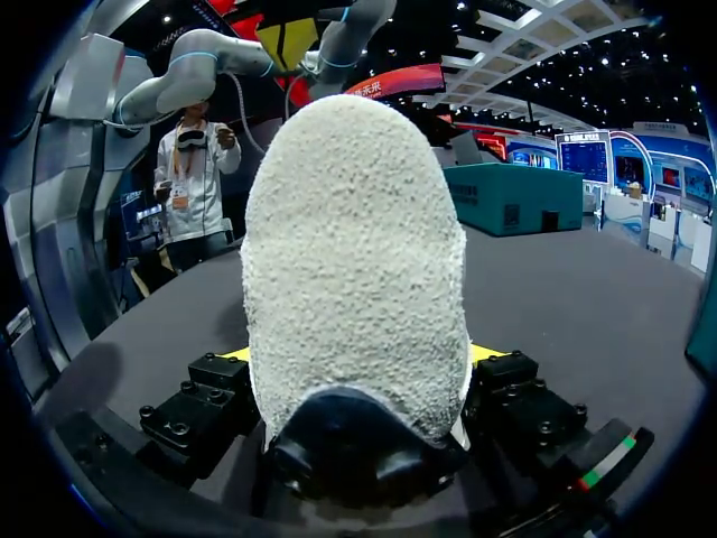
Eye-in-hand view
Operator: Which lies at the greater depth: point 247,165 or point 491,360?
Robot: Point 247,165.
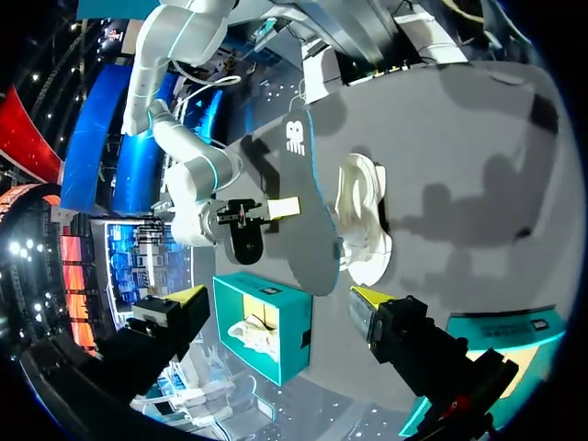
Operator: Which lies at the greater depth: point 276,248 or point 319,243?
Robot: Point 276,248.
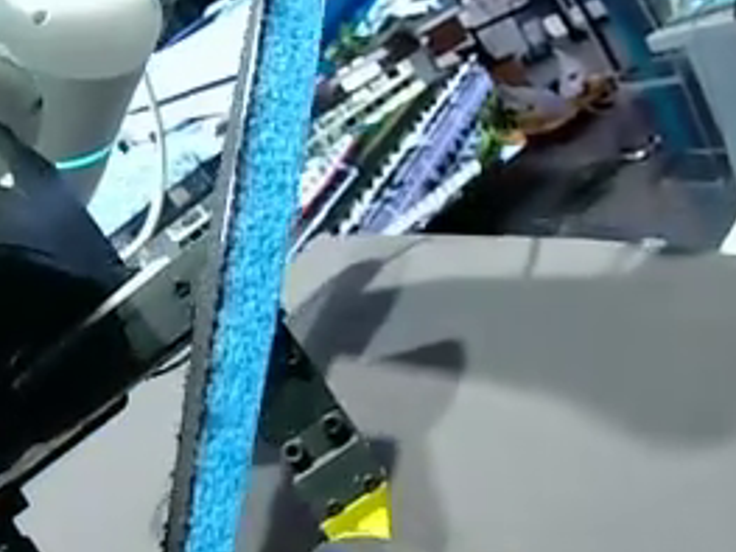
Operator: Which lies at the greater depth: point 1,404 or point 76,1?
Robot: Point 76,1.
